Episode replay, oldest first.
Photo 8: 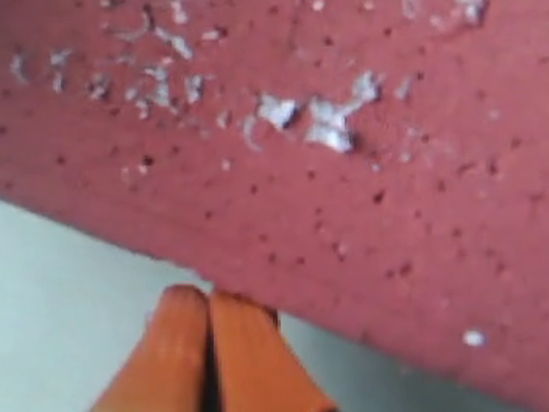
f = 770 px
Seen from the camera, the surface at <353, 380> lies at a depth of 160 mm.
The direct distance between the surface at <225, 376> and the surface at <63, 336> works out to 91 mm.
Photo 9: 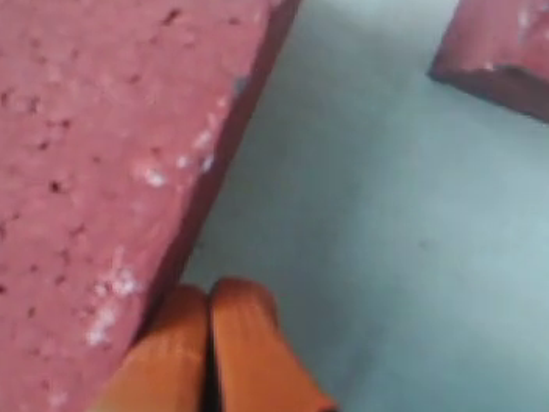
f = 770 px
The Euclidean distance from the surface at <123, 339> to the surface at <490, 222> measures 89 mm.
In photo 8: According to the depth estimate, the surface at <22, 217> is 172 mm from the camera.
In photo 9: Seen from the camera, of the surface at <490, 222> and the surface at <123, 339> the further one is the surface at <490, 222>.
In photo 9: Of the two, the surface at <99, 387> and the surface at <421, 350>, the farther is the surface at <421, 350>.
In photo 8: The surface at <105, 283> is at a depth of 169 mm.
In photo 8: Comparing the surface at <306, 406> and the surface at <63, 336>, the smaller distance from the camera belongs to the surface at <306, 406>.
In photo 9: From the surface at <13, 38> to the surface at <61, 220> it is 24 mm.
